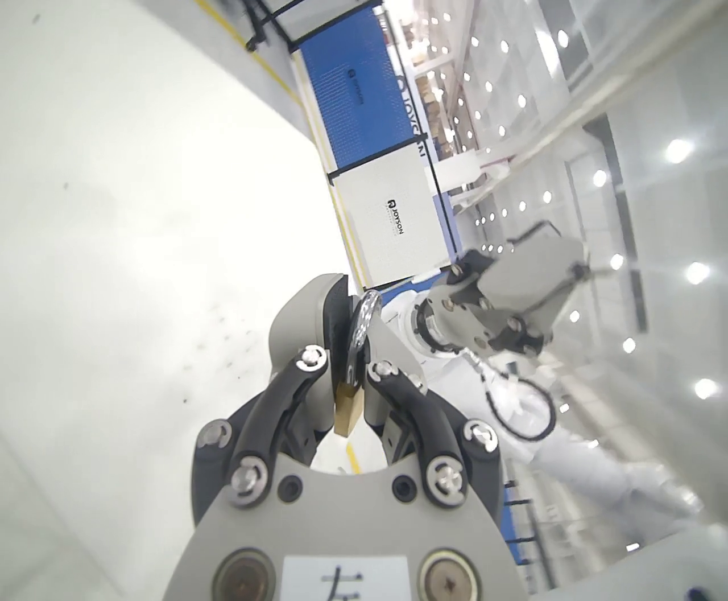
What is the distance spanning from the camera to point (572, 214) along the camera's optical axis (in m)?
5.39

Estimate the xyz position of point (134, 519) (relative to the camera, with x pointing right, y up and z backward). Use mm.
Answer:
(-136, -136, -155)

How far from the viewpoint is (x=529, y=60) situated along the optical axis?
445.8 centimetres

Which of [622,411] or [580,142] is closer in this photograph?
[580,142]

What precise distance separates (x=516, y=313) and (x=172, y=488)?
0.26 metres

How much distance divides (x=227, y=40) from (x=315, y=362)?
2622 millimetres

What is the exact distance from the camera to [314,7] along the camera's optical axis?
2629 mm

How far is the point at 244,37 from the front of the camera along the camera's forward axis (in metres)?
2.00

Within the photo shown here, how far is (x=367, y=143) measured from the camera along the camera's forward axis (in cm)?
318.4

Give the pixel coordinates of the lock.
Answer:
(347, 413)

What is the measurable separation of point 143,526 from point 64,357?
0.379 ft

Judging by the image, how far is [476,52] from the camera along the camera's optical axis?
553.6 centimetres

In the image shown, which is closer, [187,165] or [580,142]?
[187,165]

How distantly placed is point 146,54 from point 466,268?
0.34m

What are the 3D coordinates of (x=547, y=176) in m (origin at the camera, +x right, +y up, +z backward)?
(3.970, 2.557, -5.356)

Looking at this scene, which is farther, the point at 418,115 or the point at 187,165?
the point at 418,115

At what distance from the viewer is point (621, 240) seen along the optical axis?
5.20 meters

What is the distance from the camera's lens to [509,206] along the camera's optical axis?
6401mm
